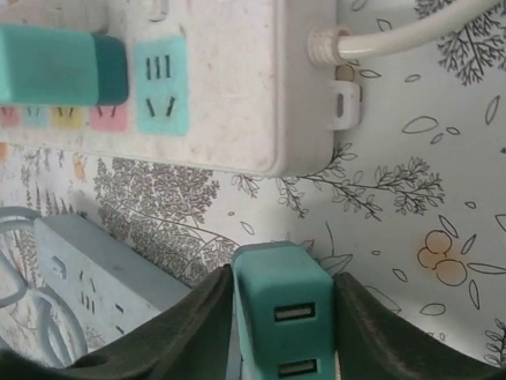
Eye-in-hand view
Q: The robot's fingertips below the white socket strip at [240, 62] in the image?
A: Yes.
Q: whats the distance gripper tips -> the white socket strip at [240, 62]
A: From the fingertips, the distance to the white socket strip at [240, 62] comes to 7.0cm.
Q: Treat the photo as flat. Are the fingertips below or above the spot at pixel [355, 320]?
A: In the photo, the fingertips are above the spot at pixel [355, 320].
